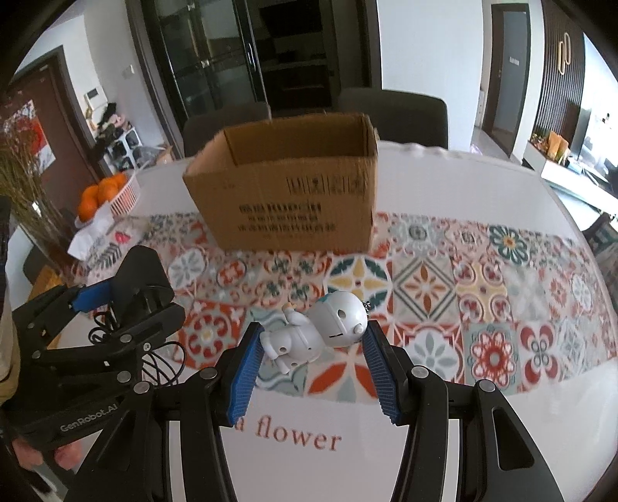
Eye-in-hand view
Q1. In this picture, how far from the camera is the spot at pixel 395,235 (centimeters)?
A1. 34.4 centimeters

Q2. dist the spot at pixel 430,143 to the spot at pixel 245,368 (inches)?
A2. 31.3 inches

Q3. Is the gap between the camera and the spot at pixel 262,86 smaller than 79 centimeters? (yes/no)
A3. no

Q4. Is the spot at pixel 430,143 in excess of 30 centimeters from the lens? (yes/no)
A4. yes

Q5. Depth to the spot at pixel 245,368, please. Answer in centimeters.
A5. 8.2 centimeters

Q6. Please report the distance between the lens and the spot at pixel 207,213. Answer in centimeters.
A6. 29.5 centimeters

